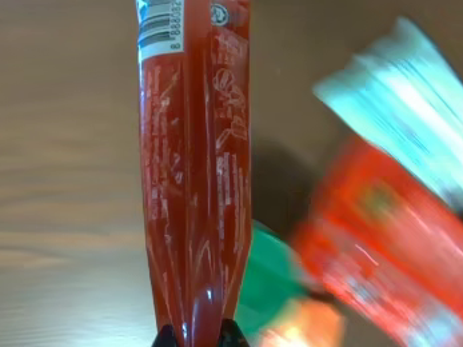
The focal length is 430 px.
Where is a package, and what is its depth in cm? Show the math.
Pixel: (391, 251)
Edge pixels: (364, 314), (450, 212)
Apparent size = sqrt((450 - 364)^2 + (314 - 212)^2) = 133 px
True size ≈ 9.4 cm
Depth = focal length * true size / apparent size = 430 * 9.4 / 133 = 30.4 cm
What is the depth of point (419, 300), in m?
0.30
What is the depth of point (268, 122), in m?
0.34
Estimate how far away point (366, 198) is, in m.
0.31
